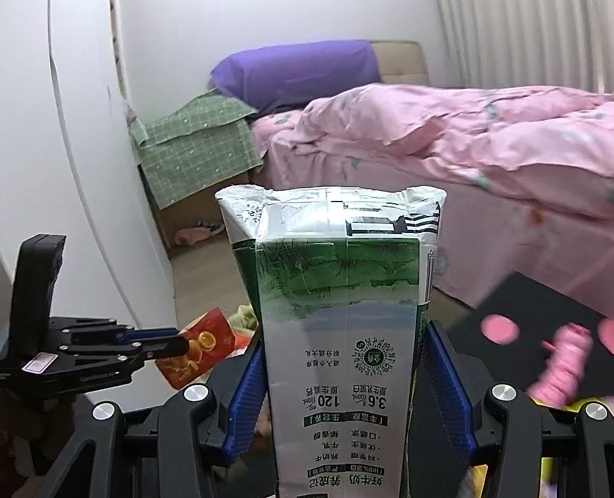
1. The spot at (357, 15) — depth? Answer in inches. Format: JSON
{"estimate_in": 78.2}
2. Is the separation between the spot at (210, 239) and the camera under 30 inches? Format: JSON
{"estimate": false}
3. the depth at the spot at (209, 396)? Answer in inches. Format: JSON
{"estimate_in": 3.1}
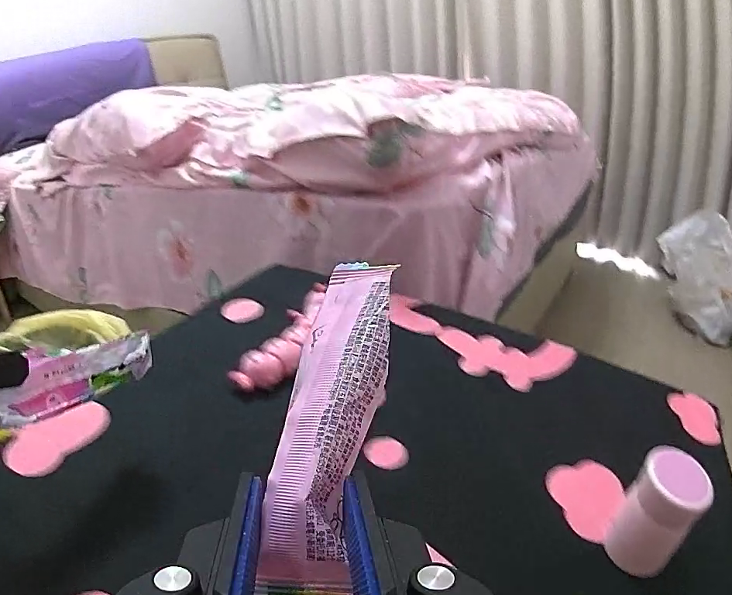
4. The spot at (36, 288) — depth? Answer in inches. Format: JSON
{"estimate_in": 56.7}
5. Is the separation between the spot at (252, 211) and the camera under 43 inches? Format: JSON
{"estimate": true}
6. the depth at the spot at (233, 349)? Answer in inches. Format: JSON
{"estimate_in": 16.3}
